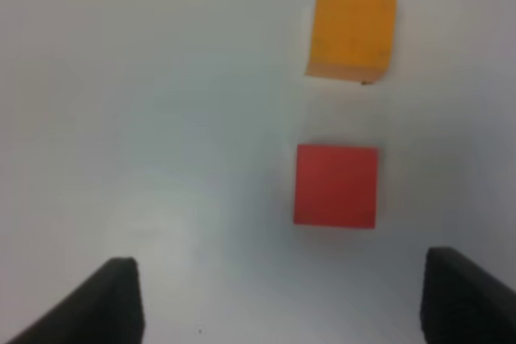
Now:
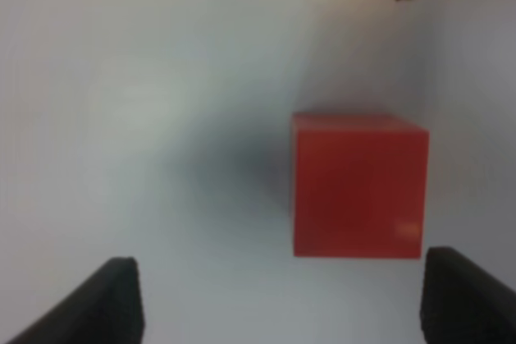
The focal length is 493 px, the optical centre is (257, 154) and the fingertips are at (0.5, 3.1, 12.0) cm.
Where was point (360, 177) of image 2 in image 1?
[336, 175]
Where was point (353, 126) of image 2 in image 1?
[332, 148]
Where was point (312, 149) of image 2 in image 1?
[306, 158]
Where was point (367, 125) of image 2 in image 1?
[341, 149]
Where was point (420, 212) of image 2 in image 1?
[373, 198]
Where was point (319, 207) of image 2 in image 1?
[310, 192]
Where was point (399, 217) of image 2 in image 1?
[360, 200]
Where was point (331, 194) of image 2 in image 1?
[318, 184]
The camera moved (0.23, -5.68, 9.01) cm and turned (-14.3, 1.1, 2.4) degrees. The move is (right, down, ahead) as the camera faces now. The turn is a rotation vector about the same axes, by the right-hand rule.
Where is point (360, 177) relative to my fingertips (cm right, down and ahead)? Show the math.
In image 1: (336, 175)
Lens distortion: small
With the camera's turn undone = (336, 175) rotated by (14.3, -1.1, -2.4) degrees = (326, 47)
Parallax in y = 47 − 177 = -130 px
Pixels from centre = 47 − 154 = -107 px
Depth = (focal length × move down − pixels from centre × move ahead) ÷ parallax = (493 × (-5.68) − (-107) × 9.01) ÷ (-130) = (-2800.24 − (-964.07)) ÷ (-130) = -1836.17 ÷ (-130) = 14.1 cm
Right of the camera = (x − centre x) × depth ÷ focal length = (360 − 257) × 14.1 ÷ 493 = 2.9 cm
Down from the camera = (y − centre y) × depth ÷ focal length = (177 − 154) × 14.1 ÷ 493 = 0.7 cm
From the fingertips = (right, down, depth) − fingertips = (2.9, 0.7, 14.1) − (0.5, 3.1, 12.0) = (2.4, -2.4, 2.1) cm
Between the fingers? no
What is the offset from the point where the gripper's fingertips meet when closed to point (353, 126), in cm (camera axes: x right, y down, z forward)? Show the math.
In image 1: (332, 148)
Lens distortion: small
With the camera's turn undone = (332, 148) rotated by (14.3, -1.1, -2.4) degrees = (322, 19)
Parallax in y = 19 − 126 = -107 px
Pixels from centre = 19 − 154 = -135 px
Depth = (focal length × move down − pixels from centre × move ahead) ÷ parallax = (493 × (-5.68) − (-135) × 9.01) ÷ (-107) = (-2800.24 − (-1216.35)) ÷ (-107) = -1583.89 ÷ (-107) = 14.8 cm
Right of the camera = (x − centre x) × depth ÷ focal length = (353 − 257) × 14.8 ÷ 493 = 2.9 cm
Down from the camera = (y − centre y) × depth ÷ focal length = (126 − 154) × 14.8 ÷ 493 = -0.8 cm
From the fingertips = (right, down, depth) − fingertips = (2.9, -0.8, 14.8) − (0.5, 3.1, 12.0) = (2.4, -3.9, 2.8) cm
Between the fingers? no
